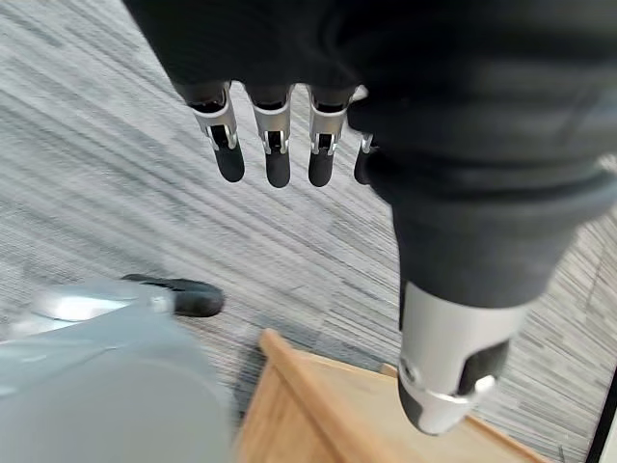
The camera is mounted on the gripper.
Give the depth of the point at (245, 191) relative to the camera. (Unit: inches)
roughly 23.1 inches

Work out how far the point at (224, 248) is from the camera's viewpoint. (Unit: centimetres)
roughly 57.5 centimetres

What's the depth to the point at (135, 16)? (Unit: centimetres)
roughly 6.3 centimetres

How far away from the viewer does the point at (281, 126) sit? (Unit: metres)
roughly 0.165 metres

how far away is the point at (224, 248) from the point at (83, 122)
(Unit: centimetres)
roughly 30.2 centimetres

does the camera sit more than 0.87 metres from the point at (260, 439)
no

